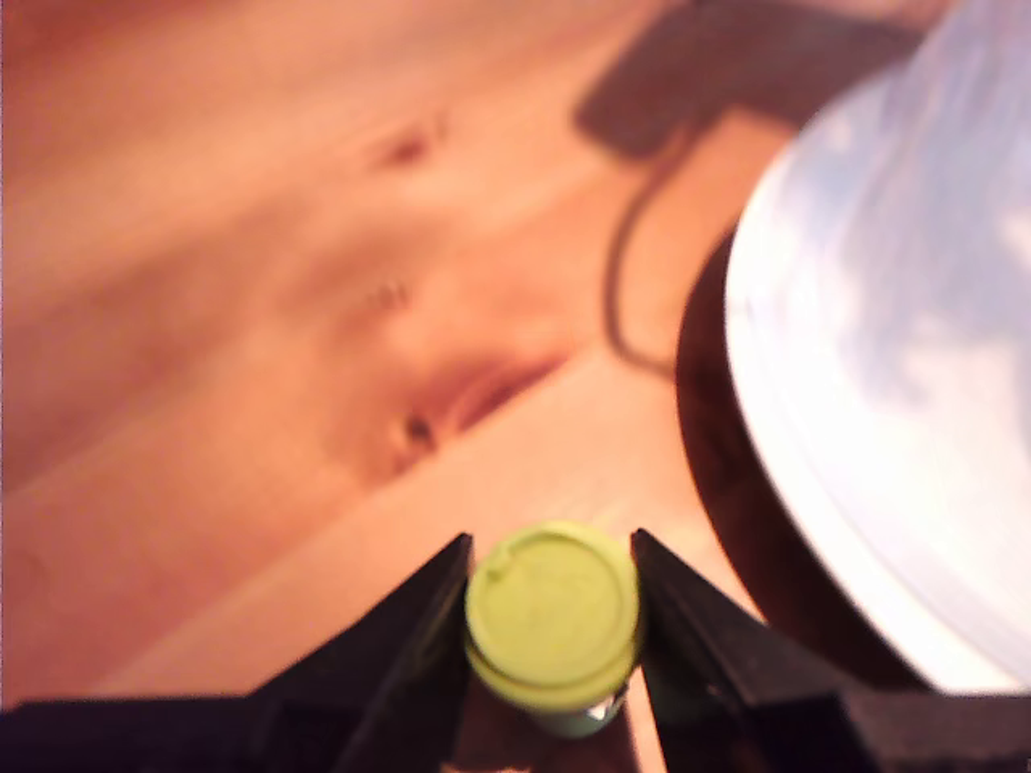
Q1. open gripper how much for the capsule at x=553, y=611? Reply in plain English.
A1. The capsule at x=553, y=611 is approximately 2.5cm in width.

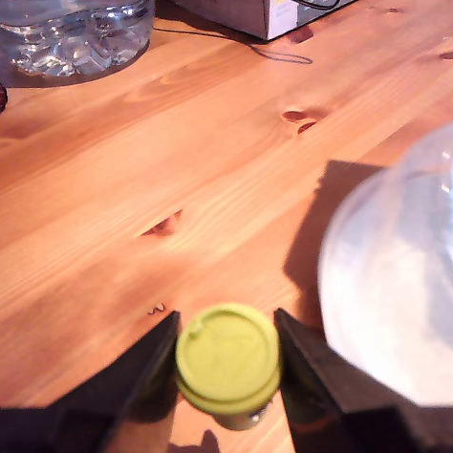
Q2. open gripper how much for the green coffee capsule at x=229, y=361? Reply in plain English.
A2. The green coffee capsule at x=229, y=361 is approximately 2.8cm in width.

